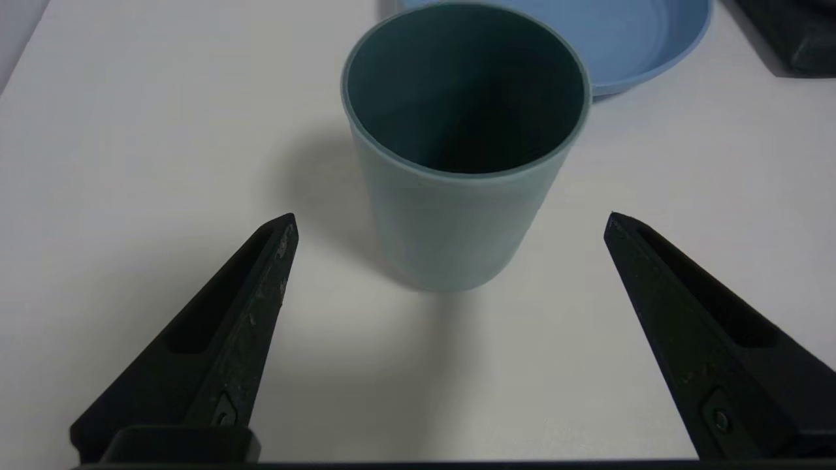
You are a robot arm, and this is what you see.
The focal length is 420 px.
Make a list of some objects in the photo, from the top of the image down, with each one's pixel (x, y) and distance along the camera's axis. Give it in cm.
- blue plate: [622, 45], 27.0 cm
- light green cup: [464, 117], 17.9 cm
- black plastic object: [205, 368], 7.0 cm
- black plastic object: [740, 387], 7.2 cm

